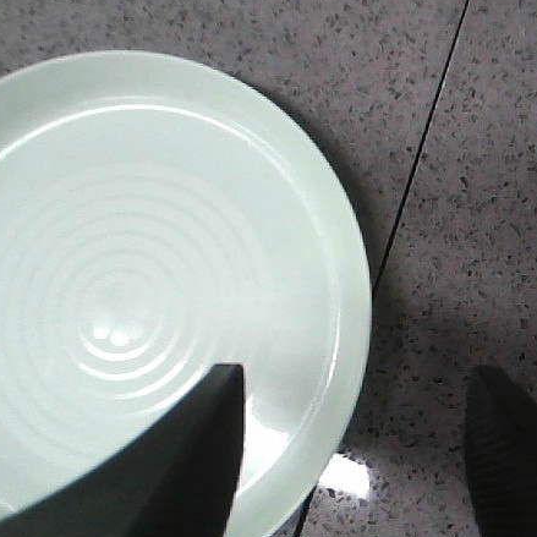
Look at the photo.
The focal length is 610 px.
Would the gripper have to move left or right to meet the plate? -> left
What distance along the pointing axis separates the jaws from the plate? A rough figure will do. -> around 0.11 m
